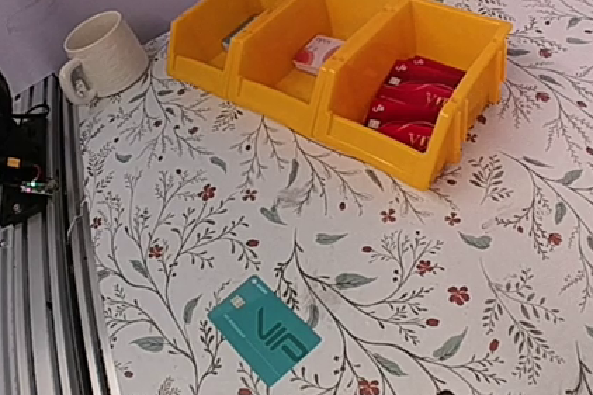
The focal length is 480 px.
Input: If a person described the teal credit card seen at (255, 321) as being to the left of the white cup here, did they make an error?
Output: yes
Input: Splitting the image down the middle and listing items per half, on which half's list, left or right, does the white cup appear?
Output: left
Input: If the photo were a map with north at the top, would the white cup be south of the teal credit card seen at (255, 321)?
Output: no
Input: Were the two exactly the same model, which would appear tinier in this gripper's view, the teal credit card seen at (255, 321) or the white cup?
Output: the white cup
